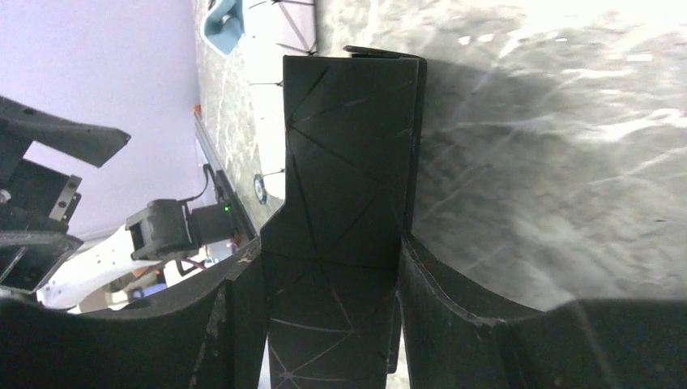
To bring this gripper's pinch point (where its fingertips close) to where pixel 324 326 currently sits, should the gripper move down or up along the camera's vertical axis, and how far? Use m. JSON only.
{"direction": "down", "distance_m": 0.028}

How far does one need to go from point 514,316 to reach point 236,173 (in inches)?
21.22

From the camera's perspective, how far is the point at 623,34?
10.2 centimetres

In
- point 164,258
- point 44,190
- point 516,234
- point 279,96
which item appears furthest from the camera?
point 164,258

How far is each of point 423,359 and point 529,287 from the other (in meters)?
0.077

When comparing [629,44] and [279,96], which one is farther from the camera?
[279,96]

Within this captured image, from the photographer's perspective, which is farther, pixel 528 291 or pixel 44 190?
pixel 44 190

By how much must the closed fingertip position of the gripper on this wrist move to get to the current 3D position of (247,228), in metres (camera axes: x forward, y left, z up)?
(0.395, 0.153, -0.036)

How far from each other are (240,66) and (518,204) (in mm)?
380

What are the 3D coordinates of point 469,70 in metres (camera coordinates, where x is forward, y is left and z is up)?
(0.150, -0.051, 0.052)

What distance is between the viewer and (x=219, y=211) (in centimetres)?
56.7

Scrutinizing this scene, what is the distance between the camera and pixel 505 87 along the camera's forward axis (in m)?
0.138

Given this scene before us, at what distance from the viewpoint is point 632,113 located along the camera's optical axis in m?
0.105

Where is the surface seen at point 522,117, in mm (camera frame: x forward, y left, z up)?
(134, -66, 29)

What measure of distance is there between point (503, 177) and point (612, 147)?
0.137ft

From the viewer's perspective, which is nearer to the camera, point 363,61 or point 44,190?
point 363,61

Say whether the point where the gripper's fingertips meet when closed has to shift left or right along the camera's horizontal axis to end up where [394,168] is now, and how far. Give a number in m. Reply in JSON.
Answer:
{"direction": "right", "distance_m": 0.020}

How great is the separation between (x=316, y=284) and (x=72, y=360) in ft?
0.257

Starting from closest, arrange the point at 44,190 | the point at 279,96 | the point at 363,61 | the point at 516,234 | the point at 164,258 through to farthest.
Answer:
1. the point at 363,61
2. the point at 516,234
3. the point at 279,96
4. the point at 44,190
5. the point at 164,258

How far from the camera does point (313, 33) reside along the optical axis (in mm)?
247

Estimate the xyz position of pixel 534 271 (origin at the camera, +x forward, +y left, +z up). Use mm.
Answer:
(143, -76, -32)

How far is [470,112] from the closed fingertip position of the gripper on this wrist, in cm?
8.0

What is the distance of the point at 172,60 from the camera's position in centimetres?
65.6

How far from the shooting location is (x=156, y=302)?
0.074 m

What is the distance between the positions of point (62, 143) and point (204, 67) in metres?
0.342

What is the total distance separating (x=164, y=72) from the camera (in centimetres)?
66.4

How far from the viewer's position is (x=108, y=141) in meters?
0.293
